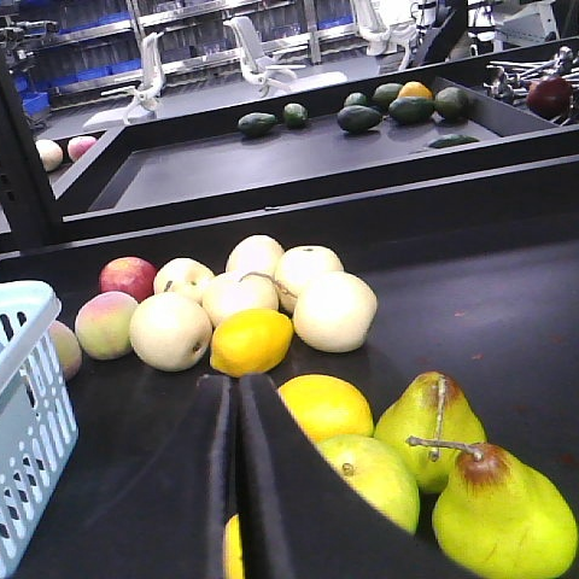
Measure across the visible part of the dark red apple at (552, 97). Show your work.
Physical size: about 7.5 cm
Opposite edges: (531, 87), (569, 106)
Apparent size = sqrt((569 - 531)^2 + (106 - 87)^2) = 42 px
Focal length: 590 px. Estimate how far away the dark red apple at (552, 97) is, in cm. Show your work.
Depth = focal length * physical size / apparent size = 590 * 7.5 / 42 = 105.4 cm
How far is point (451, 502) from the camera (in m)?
0.352
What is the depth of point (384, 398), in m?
0.524
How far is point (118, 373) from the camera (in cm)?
65.5
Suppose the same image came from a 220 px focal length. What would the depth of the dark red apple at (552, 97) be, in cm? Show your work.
Depth = focal length * physical size / apparent size = 220 * 7.5 / 42 = 39.3 cm
